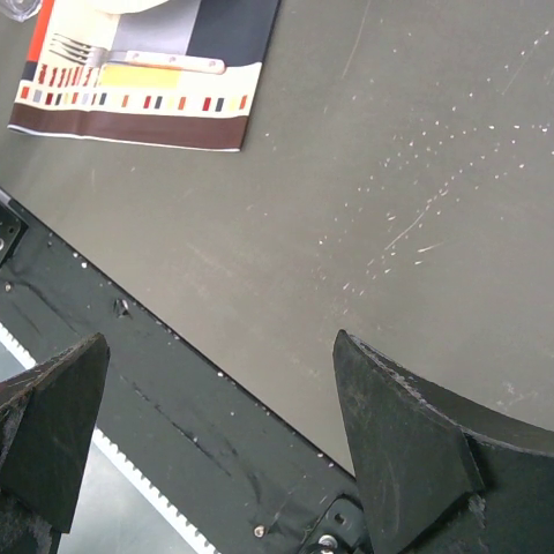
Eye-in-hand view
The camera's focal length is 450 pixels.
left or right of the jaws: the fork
Left, I think.
